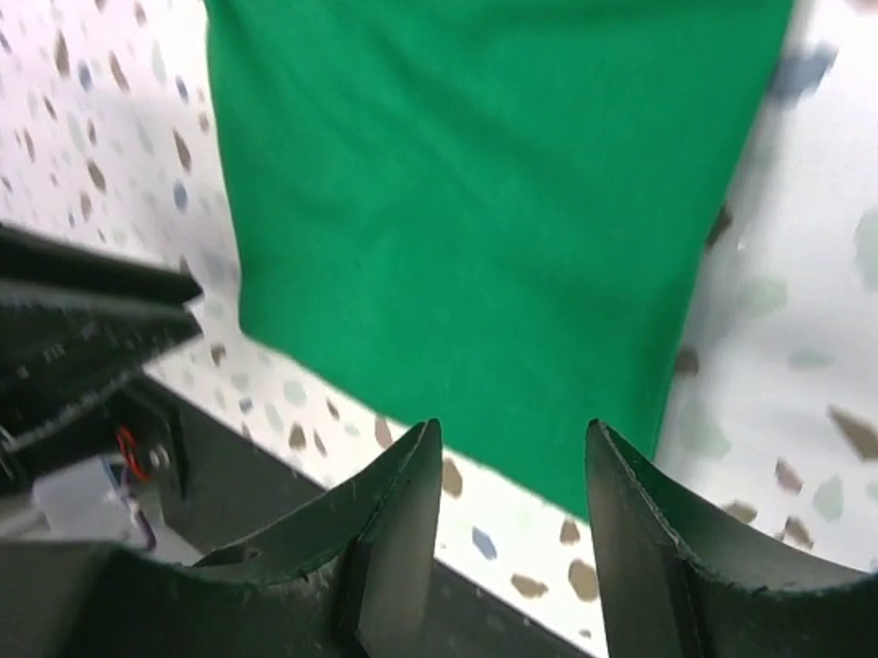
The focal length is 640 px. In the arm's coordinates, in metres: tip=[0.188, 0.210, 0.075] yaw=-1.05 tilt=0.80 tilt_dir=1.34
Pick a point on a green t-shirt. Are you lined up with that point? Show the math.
Green t-shirt: at (474, 186)
Spot straight below the gripper: (625, 365)
Error right in the image ≈ -0.056 m
Error up in the image ≈ 0.048 m
Image right, in the arm's axes = (cos(yaw), sin(yaw)) = (cos(-1.05), sin(-1.05)) = (0.498, -0.867)
Image up, in the arm's axes = (-sin(yaw), cos(yaw)) = (0.867, 0.498)
Move = error right * image right + error up * image up = -0.056 * (0.498, -0.867) + 0.048 * (0.867, 0.498) = (0.014, 0.072) m
Goal = tip + move = (0.188, 0.210) + (0.014, 0.072) = (0.202, 0.282) m
Distance to move = sqrt(0.014^2 + 0.072^2) = 0.073 m
Lined up (within 0.02 m)? 0.073 >= 0.02, so no
